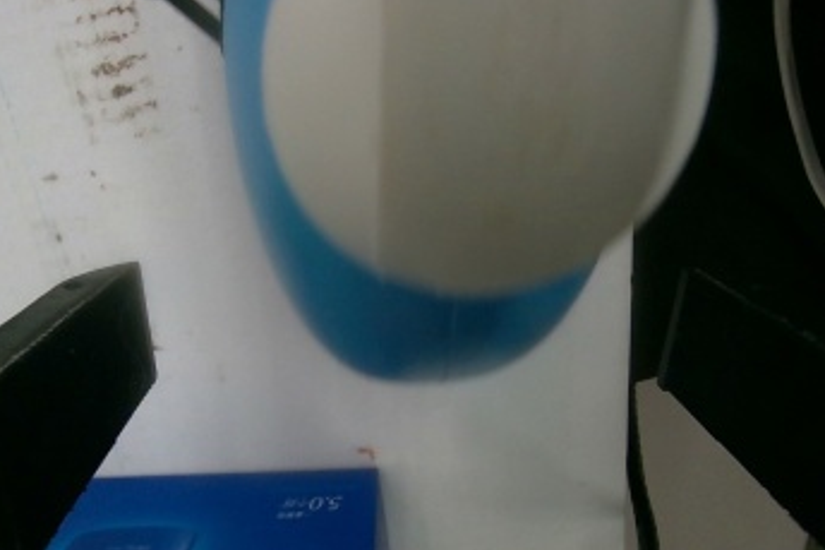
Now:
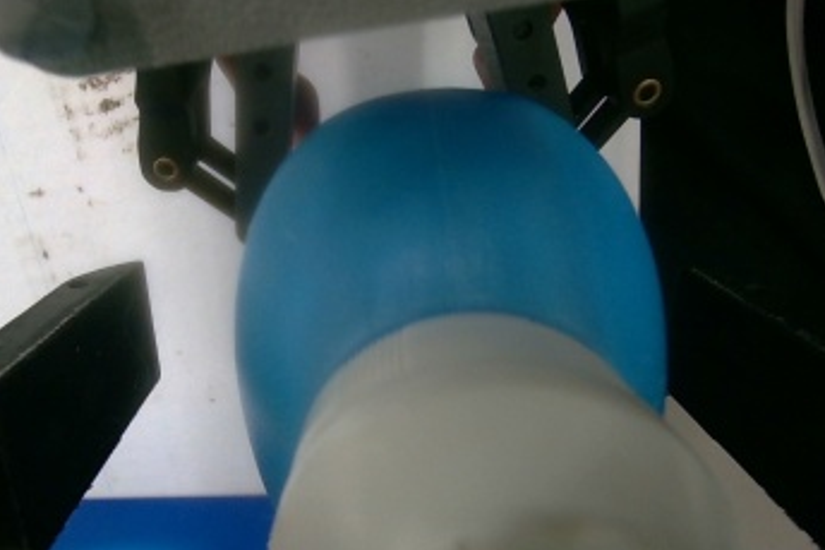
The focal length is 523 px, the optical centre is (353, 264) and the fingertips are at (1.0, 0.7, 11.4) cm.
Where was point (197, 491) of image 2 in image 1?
[208, 468]
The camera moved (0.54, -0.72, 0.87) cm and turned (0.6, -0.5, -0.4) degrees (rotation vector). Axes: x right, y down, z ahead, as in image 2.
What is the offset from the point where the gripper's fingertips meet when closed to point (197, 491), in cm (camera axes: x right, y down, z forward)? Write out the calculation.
Same point in image 1: (208, 468)
Lens distortion: small
Corrected for the turn = (208, 468) rotated by (-0.6, 0.5, 0.4) degrees = (211, 473)
Parallax in y = 473 − 491 = -18 px
Pixels from centre = 473 − 264 = 209 px
Depth = (focal length × move down − pixels from centre × move ahead) / parallax = (523 × (-0.72) − 209 × 0.87) / (-18) = (-376.56 − 181.83) / (-18) = -558.39 / (-18) = 31.0 cm
Right of the camera = (x − centre x) × depth / focal length = (197 − 353) × 31.0 / 523 = -9.2 cm
Down from the camera = (y − centre y) × depth / focal length = (491 − 264) × 31.0 / 523 = 13.5 cm
From the fingertips = (right, down, depth) − fingertips = (-9.2, 13.5, 31.0) − (1.0, 0.7, 11.4) = (-10.2, 12.8, 19.6) cm
If I closed now, would that point be between the fingertips? no
